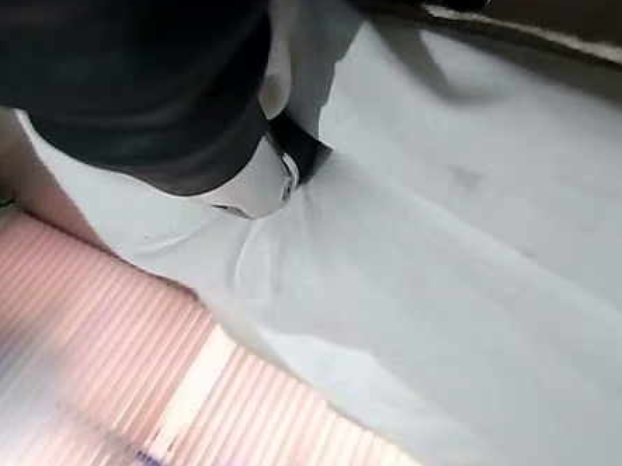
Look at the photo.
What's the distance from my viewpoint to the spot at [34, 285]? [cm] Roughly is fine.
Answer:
197 cm
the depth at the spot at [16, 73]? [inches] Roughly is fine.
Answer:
3 in
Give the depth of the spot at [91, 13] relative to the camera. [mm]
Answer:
65 mm
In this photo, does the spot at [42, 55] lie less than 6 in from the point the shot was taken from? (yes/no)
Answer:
Yes
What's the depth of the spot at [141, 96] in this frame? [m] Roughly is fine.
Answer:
0.08 m
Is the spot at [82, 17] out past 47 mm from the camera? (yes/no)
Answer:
Yes
